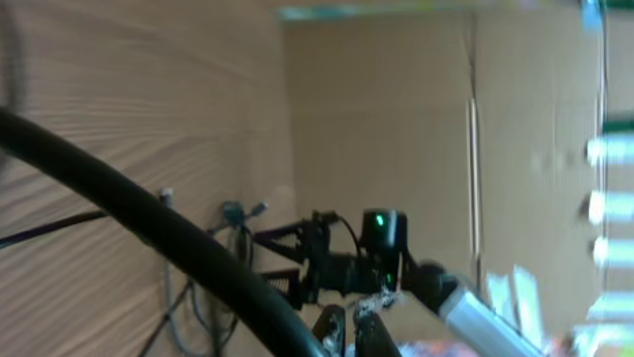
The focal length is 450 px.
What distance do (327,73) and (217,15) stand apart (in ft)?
1.609

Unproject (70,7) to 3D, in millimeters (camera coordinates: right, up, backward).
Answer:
(-162, 113, -305)

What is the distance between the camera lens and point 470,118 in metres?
1.031

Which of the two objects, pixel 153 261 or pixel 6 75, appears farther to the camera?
pixel 153 261

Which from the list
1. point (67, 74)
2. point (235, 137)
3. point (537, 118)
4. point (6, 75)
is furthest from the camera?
point (537, 118)

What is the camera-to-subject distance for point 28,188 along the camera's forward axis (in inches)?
10.35

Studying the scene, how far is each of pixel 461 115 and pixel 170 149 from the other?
778mm

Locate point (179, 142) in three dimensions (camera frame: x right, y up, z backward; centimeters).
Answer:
(-13.6, 3.6, -45.9)

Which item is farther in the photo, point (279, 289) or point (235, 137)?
point (279, 289)

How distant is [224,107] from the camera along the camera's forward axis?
1.954ft

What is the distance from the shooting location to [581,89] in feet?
3.262

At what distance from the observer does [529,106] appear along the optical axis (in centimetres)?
101.2

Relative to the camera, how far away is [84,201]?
0.309 m

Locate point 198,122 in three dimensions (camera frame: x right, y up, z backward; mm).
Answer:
(-131, 63, -509)

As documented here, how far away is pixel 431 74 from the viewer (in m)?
1.029

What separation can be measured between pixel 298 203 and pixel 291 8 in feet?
1.491

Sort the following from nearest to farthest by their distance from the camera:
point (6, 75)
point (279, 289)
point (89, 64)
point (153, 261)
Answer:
point (6, 75) → point (89, 64) → point (153, 261) → point (279, 289)

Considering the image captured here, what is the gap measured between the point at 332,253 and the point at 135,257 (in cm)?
32.1

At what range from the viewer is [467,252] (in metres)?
1.075

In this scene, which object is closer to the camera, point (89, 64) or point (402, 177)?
point (89, 64)

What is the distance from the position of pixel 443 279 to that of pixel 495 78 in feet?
1.977

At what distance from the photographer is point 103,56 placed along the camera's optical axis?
0.337 metres

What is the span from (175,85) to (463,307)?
466mm
